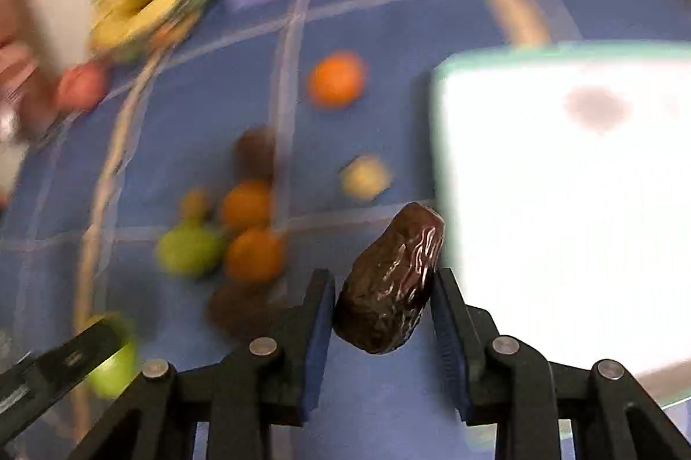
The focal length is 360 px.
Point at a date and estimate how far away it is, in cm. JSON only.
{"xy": [388, 280], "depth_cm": 11.4}
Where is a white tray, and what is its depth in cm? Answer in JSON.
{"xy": [613, 207], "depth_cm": 18.6}
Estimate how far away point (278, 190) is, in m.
0.251
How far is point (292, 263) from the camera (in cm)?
22.4
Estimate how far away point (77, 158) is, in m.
0.358
